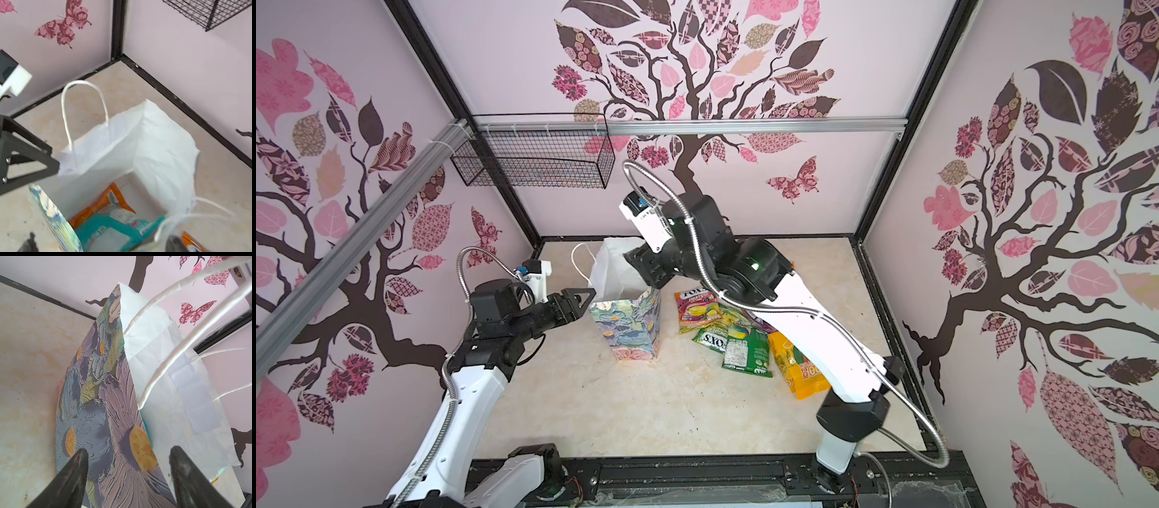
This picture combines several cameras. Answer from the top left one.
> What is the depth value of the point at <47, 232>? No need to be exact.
0.51m
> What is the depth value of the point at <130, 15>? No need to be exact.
0.77m
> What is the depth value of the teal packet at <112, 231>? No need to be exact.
0.44m
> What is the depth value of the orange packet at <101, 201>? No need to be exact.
0.53m
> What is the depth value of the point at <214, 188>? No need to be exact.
0.60m
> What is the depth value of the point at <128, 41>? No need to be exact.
0.84m
